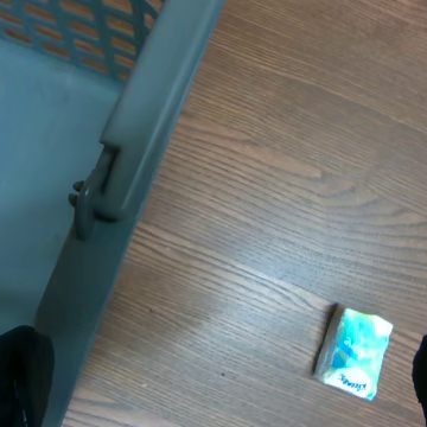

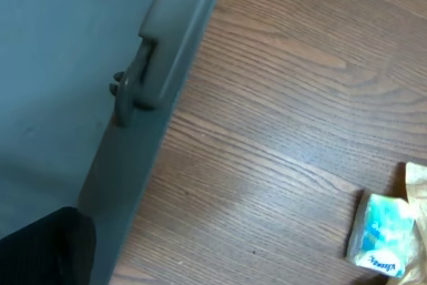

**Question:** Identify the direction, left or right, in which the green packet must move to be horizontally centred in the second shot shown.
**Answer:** left

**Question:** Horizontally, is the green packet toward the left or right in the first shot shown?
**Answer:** right

